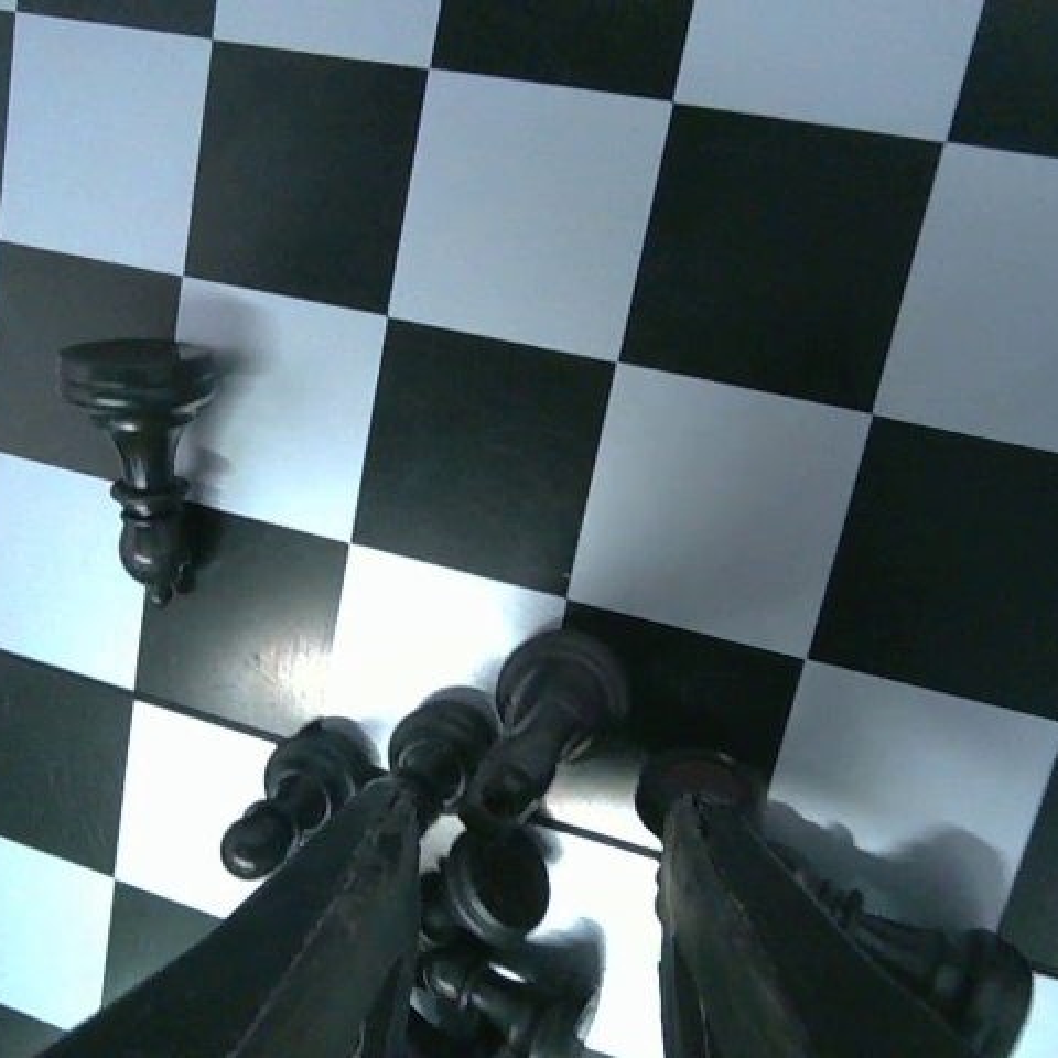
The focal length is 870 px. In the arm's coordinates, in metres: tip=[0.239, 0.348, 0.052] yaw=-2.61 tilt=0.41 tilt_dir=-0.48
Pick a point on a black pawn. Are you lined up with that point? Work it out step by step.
Black pawn: at (560, 693)
Going straight down, the gripper lands at: (550, 818)
Gap right in the image ≈ 0.000 m
Gap up in the image ≈ 0.013 m
Image right, in the arm's axes = (cos(yaw), sin(yaw)) = (cos(-2.61), sin(-2.61)) = (-0.862, -0.507)
Image up, in the arm's axes = (-sin(yaw), cos(yaw)) = (0.507, -0.862)
Move = gap right × image right + gap up × image up = 0.000 × (-0.862, -0.507) + 0.013 × (0.507, -0.862) = (0.007, -0.011) m
Target = tip + move = (0.239, 0.348) + (0.007, -0.011) = (0.246, 0.337) m
Distance to move = √(0.007² + (-0.011)²) = 0.013 m
Lined up (within 0.02 m)? 0.013 < 0.02, so yes
